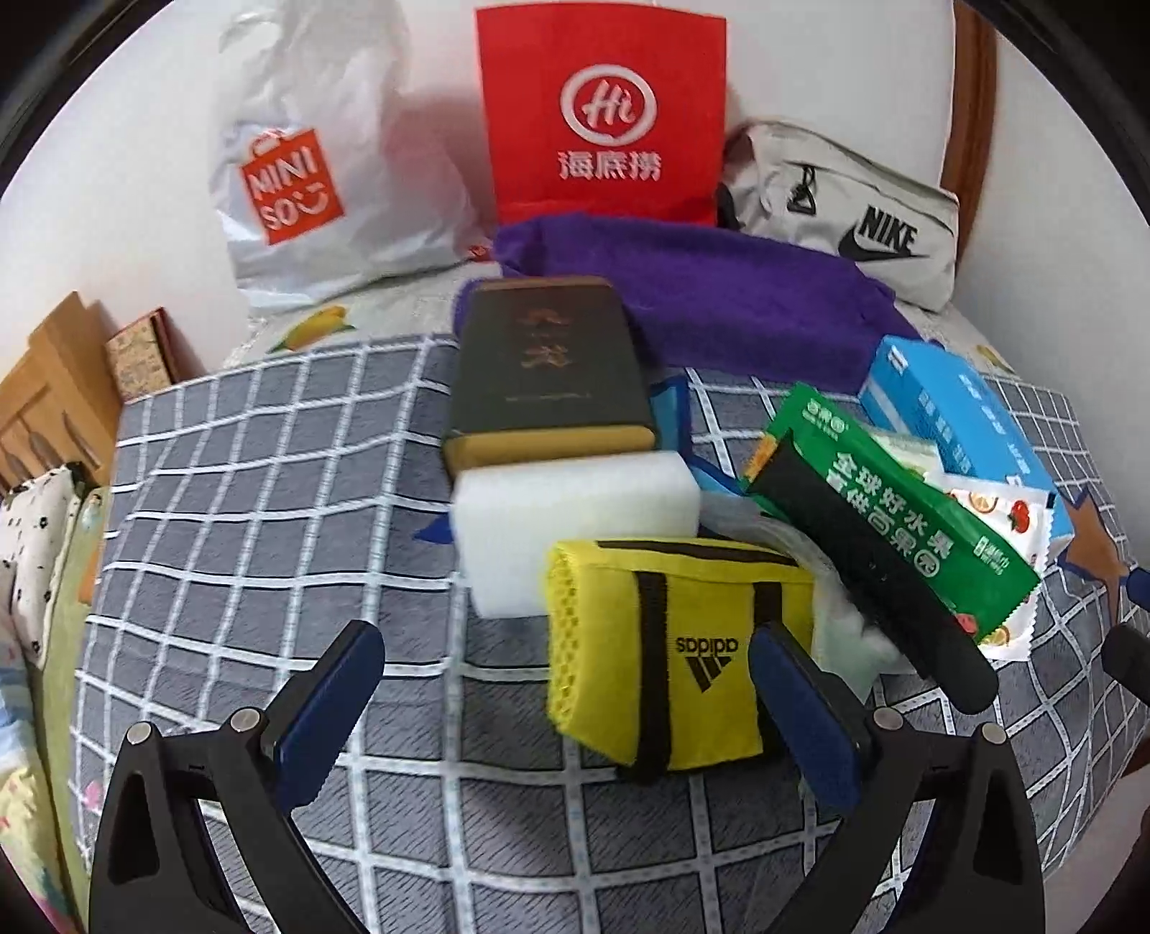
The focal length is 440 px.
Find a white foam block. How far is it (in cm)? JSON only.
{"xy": [509, 514], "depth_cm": 13.8}
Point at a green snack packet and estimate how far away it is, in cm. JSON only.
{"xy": [932, 539], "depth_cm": 11.4}
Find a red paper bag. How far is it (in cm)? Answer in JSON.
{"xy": [612, 128], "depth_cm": 29.8}
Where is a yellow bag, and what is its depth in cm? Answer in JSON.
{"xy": [652, 621], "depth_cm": 12.2}
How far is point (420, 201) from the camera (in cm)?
30.3
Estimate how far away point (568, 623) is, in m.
0.115
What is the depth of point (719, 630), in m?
0.132
